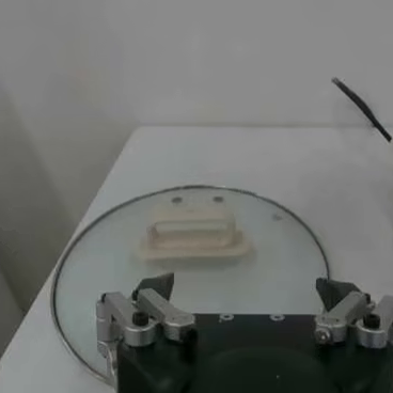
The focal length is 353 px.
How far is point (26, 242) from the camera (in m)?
0.815
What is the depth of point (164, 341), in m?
0.144
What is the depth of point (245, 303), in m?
0.334
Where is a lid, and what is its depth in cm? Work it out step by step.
Pixel: (194, 248)
Opposite edges: (53, 306), (309, 230)
Apparent size = sqrt((309 - 53)**2 + (306 - 230)**2) = 267 px
Physical size ~ 28.4 cm
Depth = focal length * physical size / apparent size = 353 * 28.4 / 267 = 37.5 cm
